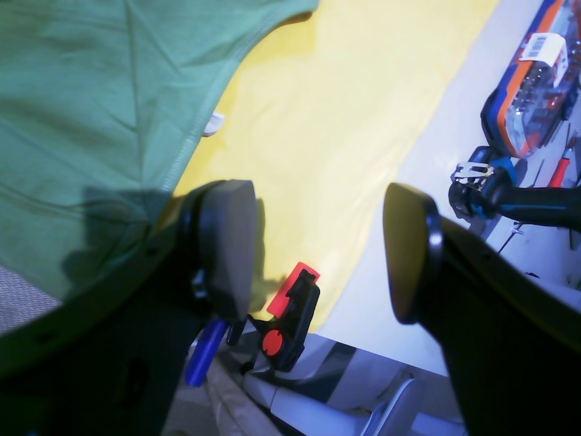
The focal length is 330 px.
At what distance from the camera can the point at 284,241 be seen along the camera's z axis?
28.6cm

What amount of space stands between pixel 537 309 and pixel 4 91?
231mm

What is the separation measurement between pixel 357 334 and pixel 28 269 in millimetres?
298

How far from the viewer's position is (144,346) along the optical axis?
7.3 cm

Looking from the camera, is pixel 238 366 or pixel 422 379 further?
pixel 238 366

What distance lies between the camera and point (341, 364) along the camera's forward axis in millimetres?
748

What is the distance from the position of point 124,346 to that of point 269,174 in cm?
20.3

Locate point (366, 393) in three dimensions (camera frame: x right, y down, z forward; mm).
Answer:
(198, 454, 845)

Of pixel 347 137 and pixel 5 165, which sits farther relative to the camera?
pixel 347 137

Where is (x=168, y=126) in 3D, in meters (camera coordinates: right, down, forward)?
(-0.072, -0.055, 0.203)

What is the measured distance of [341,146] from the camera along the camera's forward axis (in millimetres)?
285

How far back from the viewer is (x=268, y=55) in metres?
0.230

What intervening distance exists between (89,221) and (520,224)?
0.585 metres

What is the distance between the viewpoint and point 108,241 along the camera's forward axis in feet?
0.689

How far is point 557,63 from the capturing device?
0.351 m

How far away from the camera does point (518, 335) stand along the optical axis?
58 mm

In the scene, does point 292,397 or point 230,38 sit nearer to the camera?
point 230,38

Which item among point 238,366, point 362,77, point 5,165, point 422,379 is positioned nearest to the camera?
point 5,165

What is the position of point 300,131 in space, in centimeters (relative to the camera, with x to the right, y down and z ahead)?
(0.8, -6.8, 26.1)

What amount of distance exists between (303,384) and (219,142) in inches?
24.49

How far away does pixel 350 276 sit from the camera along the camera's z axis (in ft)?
1.082

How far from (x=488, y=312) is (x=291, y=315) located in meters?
0.233

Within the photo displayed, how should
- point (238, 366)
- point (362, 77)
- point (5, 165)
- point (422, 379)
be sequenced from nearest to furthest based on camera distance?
point (5, 165) < point (362, 77) < point (422, 379) < point (238, 366)
